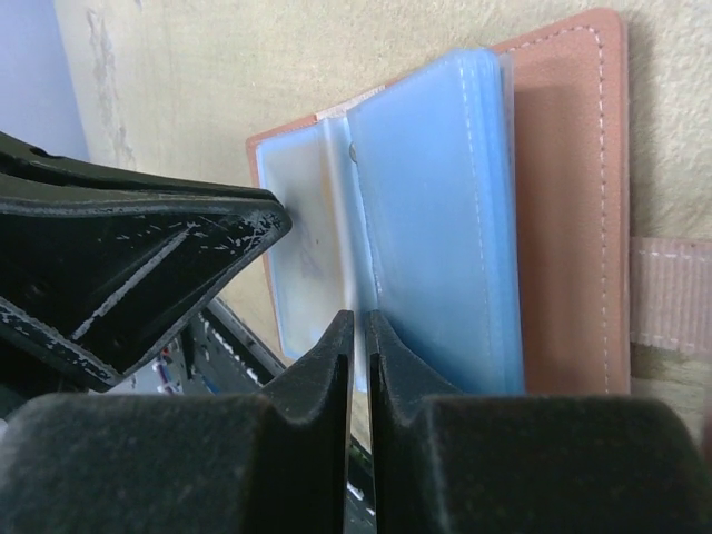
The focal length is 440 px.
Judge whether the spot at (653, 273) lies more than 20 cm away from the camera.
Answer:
no
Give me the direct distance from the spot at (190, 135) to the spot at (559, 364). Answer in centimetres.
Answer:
Just about 23.9 cm.
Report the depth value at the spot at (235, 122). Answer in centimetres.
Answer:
Depth: 20.6 cm.
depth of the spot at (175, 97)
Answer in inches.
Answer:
About 10.3 in from the camera.
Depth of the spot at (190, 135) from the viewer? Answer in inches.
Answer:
It's roughly 10.1 in from the lens.
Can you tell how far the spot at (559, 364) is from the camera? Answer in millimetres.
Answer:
Looks like 101 mm.
